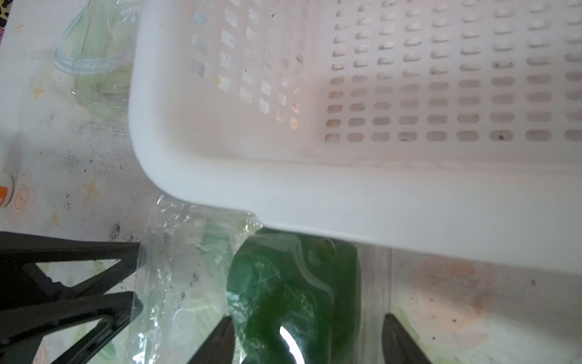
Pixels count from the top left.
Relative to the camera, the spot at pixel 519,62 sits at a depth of 5.3 inches.
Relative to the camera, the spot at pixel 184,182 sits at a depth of 3.5 inches.
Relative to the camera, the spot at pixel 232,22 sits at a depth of 5.2 inches.
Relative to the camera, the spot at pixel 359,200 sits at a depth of 2.6 inches.
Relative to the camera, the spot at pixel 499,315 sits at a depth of 5.0 inches.
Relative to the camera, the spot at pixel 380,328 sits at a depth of 5.9 inches.
